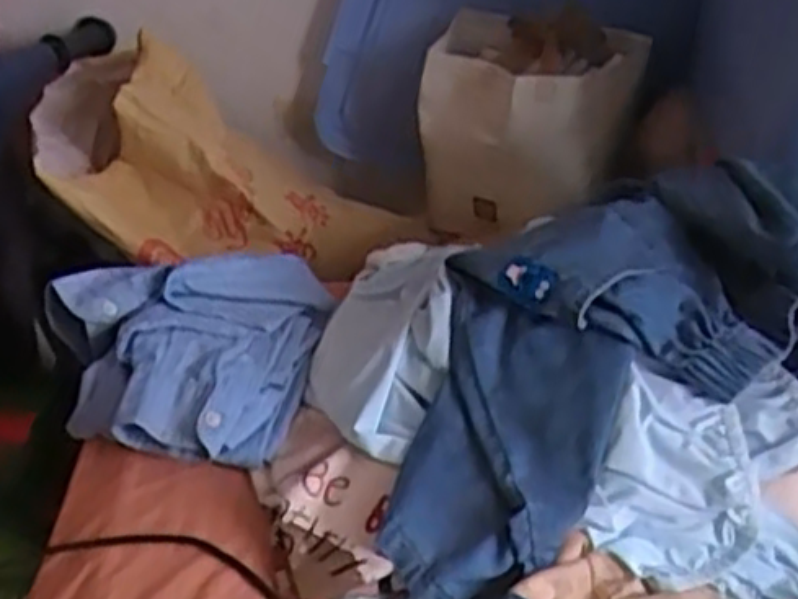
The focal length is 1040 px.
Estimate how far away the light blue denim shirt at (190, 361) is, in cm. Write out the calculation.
Edges: (45, 303), (337, 303)
Physical size ~ 21.4 cm
Apparent size = 337 - 45 = 292 px
Depth = focal length * physical size / apparent size = 1040 * 21.4 / 292 = 76.2 cm
